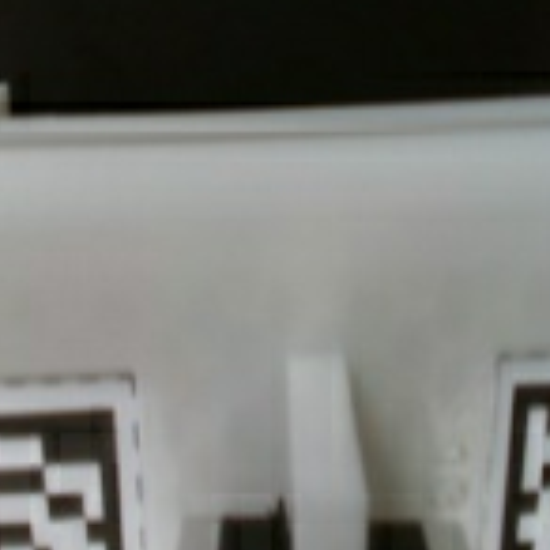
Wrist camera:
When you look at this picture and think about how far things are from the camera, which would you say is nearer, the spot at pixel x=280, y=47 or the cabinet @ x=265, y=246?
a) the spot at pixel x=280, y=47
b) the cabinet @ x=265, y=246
b
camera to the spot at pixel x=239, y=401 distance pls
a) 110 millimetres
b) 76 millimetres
a
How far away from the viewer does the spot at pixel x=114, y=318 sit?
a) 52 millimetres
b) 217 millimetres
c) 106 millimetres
c
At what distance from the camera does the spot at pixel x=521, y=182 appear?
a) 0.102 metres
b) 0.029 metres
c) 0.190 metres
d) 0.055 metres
a
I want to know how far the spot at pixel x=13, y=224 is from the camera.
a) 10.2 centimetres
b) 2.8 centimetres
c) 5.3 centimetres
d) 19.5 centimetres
a
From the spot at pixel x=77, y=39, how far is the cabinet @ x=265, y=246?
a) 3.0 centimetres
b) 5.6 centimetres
b
